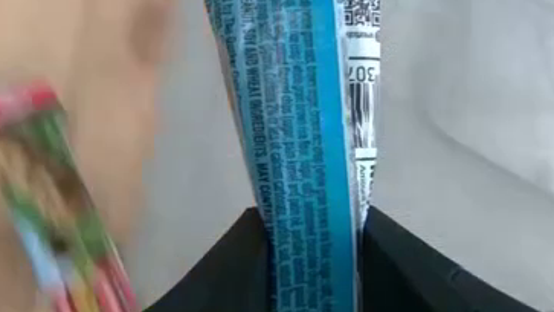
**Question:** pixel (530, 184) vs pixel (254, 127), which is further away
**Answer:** pixel (530, 184)

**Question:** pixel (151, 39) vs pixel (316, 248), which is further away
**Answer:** pixel (151, 39)

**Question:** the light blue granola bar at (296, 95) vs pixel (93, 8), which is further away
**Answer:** pixel (93, 8)

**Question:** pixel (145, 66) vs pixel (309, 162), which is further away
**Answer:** pixel (145, 66)

